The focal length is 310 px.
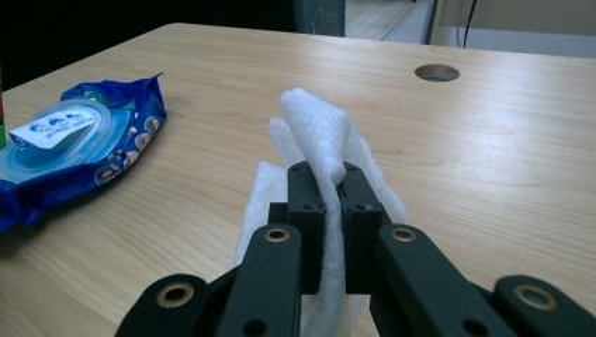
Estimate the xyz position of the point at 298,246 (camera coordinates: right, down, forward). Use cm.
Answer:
(0.0, 1.7, 6.7)

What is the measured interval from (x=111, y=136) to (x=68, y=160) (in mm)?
40

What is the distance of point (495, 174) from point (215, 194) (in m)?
0.215

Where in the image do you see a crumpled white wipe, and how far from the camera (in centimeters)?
(319, 143), 9.5 centimeters

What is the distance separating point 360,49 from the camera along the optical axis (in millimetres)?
437

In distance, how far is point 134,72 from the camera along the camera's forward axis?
45.6 cm

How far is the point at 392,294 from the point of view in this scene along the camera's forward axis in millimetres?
65

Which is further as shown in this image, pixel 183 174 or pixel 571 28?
pixel 571 28

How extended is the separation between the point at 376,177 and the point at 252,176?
0.500 feet

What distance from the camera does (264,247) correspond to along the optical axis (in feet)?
0.217

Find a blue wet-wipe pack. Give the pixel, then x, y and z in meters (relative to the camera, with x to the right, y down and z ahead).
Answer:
(66, 143), at (-0.202, -0.021, 0.266)

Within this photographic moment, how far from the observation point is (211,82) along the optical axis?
40.1 cm

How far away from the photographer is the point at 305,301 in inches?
3.34

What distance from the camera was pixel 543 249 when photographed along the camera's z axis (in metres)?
0.180

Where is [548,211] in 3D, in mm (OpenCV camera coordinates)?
(166, 28, 200)

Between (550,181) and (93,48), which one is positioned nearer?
(550,181)

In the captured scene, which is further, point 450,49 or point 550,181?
point 450,49

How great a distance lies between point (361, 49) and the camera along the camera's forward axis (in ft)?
1.432

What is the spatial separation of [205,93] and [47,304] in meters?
0.265
